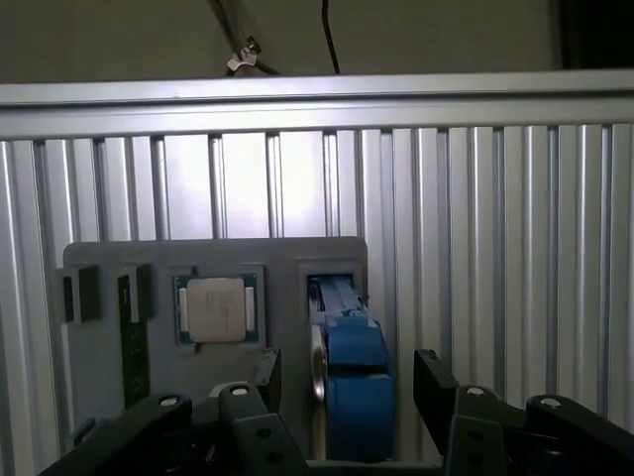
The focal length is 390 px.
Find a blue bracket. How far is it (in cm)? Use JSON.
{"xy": [360, 386], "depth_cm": 11.8}
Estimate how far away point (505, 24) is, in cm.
97.1
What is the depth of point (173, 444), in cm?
9.6
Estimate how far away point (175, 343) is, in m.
0.257
